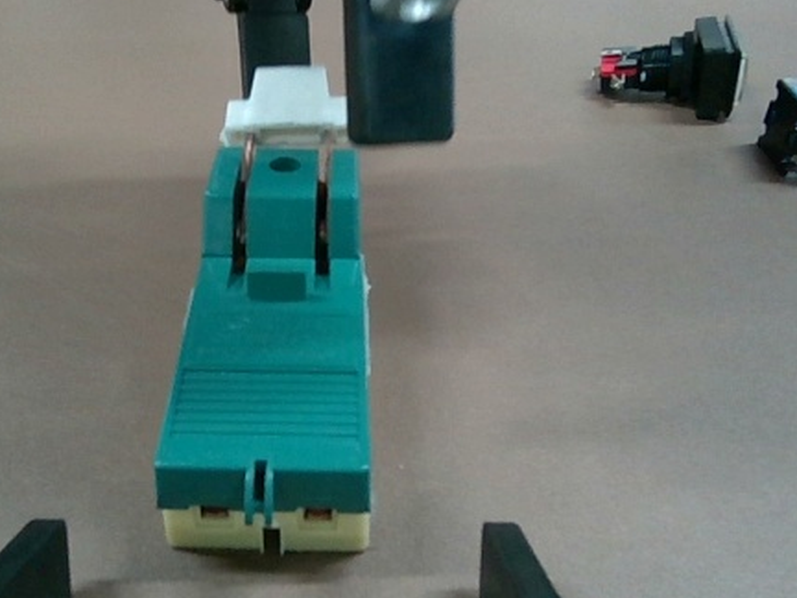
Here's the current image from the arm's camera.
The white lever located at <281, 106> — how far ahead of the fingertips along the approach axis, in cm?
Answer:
Close to 6.1 centimeters.
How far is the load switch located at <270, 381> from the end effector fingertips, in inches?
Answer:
1.7 inches, roughly.
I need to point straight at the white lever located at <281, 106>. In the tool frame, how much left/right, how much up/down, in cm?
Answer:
Move 0.1 centimeters to the left and 11.4 centimeters up.
